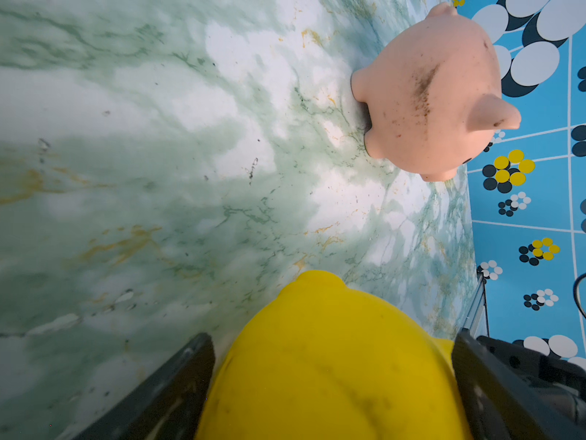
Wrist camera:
> Which gripper-frame move puts the fingers right at the pale pink piggy bank? In centimeters, please.
6.9 right / 8.0 up / 12.0 forward
